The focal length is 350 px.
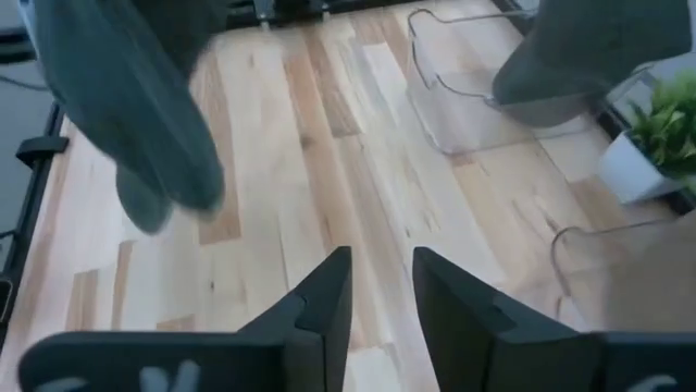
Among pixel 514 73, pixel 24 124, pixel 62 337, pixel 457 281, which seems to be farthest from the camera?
pixel 24 124

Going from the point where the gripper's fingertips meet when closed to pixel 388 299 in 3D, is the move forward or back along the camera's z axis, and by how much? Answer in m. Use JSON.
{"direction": "forward", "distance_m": 0.248}

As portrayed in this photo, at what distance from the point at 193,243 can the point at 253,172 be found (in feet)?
0.37

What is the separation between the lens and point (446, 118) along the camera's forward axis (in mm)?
419

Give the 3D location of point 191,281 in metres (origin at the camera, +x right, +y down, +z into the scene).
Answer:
(-0.166, 0.086, 0.369)

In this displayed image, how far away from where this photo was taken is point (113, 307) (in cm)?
35.5

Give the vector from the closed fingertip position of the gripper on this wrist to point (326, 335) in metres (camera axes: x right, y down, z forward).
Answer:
(-0.015, 0.004, -0.050)

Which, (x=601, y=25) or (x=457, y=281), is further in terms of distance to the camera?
(x=601, y=25)

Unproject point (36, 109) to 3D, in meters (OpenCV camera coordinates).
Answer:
(-0.456, -0.131, 0.509)

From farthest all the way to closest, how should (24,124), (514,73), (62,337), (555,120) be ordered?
1. (24,124)
2. (555,120)
3. (514,73)
4. (62,337)

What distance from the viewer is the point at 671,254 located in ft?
0.97

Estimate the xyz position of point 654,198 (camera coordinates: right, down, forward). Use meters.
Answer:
(0.358, -0.001, 0.412)

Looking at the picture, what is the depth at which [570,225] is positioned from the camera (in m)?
0.40

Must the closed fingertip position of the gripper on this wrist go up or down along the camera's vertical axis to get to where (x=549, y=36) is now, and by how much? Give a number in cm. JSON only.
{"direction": "up", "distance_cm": 17.7}

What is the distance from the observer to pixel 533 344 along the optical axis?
0.05 meters

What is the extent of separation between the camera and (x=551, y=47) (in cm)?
35.2

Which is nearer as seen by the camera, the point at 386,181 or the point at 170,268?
the point at 170,268

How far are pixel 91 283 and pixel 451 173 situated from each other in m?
0.42

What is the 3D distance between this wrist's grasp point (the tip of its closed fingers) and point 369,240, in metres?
0.28

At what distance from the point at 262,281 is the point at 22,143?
39.2 centimetres

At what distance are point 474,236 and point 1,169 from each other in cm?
59.5

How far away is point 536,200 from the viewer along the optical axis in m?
0.42

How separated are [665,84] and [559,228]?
16.9cm

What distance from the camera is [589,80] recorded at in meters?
0.40

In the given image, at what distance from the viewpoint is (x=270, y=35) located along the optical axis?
1.961 feet

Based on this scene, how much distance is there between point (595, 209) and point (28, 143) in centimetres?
71.9
